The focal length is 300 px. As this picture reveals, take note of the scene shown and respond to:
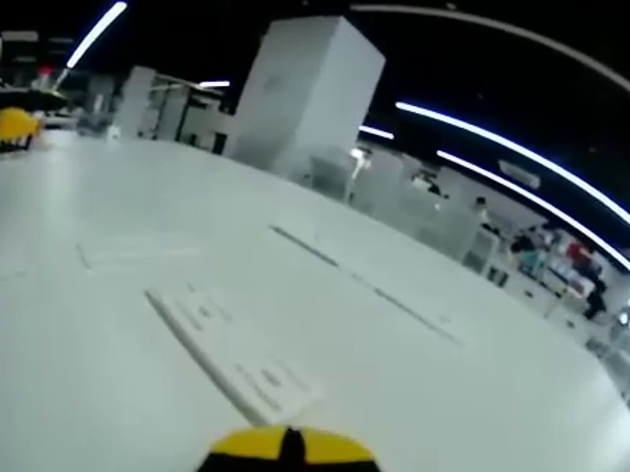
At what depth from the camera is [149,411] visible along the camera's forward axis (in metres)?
0.09

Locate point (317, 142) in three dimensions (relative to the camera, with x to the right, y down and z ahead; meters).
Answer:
(0.038, -0.888, 2.777)

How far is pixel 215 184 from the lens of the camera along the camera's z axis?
55.1 centimetres

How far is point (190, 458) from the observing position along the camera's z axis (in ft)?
0.26

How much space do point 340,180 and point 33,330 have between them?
2359 mm

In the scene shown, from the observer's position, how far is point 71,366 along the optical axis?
92mm

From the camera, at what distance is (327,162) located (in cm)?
247.4

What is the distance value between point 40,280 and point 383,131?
5.26 metres

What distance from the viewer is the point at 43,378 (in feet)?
0.26

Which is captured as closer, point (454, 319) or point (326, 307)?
point (326, 307)

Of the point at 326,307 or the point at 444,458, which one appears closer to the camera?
the point at 444,458

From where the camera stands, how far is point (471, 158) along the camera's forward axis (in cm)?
425.5

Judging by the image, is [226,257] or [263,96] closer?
[226,257]

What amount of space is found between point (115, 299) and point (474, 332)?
13.46 inches

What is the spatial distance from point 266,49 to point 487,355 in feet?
11.02

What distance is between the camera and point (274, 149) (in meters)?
2.66

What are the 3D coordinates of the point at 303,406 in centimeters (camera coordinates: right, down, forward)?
(-0.4, 8.0, 12.7)

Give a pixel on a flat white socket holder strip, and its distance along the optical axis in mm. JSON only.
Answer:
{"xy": [234, 350], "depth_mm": 148}
